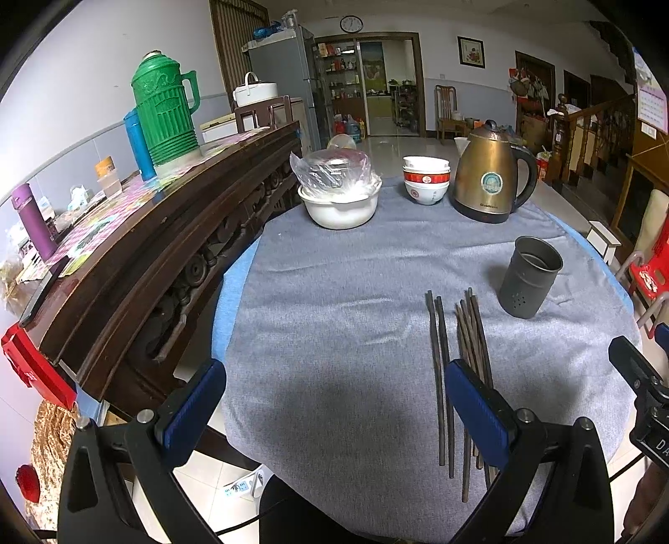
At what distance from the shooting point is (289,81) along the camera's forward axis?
206.0cm

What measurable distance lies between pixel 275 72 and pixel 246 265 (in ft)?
9.071

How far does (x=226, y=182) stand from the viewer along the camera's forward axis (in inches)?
18.30

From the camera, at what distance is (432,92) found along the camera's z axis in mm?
3185

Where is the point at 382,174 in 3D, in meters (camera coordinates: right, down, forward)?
(0.502, -1.155, 2.418)

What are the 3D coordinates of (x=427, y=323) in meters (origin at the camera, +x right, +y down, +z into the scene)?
(0.128, 0.049, 0.335)

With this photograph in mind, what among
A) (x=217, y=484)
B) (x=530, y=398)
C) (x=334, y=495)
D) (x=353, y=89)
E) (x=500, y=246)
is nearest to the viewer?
(x=334, y=495)

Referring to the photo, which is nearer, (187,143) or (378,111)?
(187,143)

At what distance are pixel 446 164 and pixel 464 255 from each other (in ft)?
0.793

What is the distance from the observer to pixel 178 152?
439 mm

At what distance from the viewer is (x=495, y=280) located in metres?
0.373

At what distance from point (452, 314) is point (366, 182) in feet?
0.982

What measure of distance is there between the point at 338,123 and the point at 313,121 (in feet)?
4.489

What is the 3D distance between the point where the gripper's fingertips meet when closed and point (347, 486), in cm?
18.0

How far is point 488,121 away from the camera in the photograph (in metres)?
0.400

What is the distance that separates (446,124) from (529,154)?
409.0 centimetres

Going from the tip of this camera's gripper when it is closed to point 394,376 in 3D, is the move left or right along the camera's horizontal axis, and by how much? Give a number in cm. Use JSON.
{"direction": "right", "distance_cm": 7.3}

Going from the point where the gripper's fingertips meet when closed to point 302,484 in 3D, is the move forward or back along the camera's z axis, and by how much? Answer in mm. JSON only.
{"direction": "forward", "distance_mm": 77}

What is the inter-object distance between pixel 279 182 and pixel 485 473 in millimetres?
824

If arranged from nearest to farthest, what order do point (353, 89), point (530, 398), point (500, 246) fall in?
point (530, 398) → point (500, 246) → point (353, 89)

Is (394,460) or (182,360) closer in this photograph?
(394,460)

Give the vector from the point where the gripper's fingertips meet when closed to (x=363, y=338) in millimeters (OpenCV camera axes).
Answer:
(39, 33, 203)

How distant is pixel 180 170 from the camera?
1.452 feet

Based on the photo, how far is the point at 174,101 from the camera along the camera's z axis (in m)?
0.369

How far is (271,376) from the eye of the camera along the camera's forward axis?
12.10 inches

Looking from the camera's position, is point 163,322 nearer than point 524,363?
No

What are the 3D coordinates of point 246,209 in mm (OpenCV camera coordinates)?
(-204, -182, 554)
